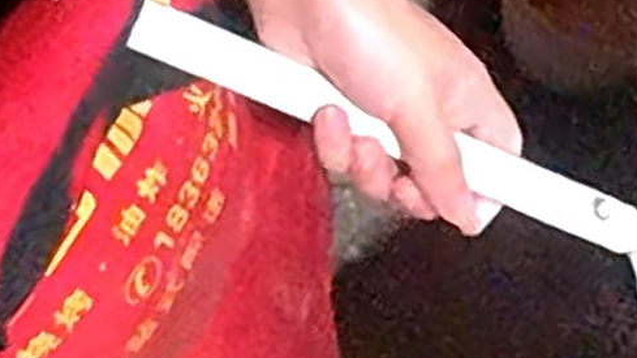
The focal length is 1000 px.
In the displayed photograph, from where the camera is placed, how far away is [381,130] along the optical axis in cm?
39.3

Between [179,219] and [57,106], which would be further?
[179,219]

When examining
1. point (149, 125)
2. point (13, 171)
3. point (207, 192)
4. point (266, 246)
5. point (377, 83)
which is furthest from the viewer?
point (266, 246)

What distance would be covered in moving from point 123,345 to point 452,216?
16.8 cm

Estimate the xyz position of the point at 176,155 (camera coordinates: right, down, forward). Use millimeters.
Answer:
(-61, -11, 443)

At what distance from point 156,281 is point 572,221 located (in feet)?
0.612

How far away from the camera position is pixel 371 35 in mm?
358

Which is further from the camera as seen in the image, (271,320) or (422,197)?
(271,320)

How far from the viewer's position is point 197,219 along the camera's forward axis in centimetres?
47.9

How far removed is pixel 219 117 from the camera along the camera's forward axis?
1.555 ft

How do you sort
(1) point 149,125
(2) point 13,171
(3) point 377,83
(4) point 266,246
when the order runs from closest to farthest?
(2) point 13,171 → (3) point 377,83 → (1) point 149,125 → (4) point 266,246

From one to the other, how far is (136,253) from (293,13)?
0.445 ft

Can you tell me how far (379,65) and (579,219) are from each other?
0.391 feet

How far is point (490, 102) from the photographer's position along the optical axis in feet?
1.334

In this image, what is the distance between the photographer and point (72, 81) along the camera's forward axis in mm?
303

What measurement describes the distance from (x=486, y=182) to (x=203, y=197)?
14.1cm

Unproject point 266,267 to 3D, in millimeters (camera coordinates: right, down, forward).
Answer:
(-32, 55, 643)

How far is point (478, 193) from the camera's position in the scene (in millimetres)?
412

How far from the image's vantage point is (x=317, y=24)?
0.361 meters

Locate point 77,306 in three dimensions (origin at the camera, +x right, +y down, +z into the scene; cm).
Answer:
(-9.7, 5.1, 42.5)

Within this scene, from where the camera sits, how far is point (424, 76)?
0.365 metres

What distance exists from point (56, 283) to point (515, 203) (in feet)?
0.619

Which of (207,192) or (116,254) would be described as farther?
(207,192)
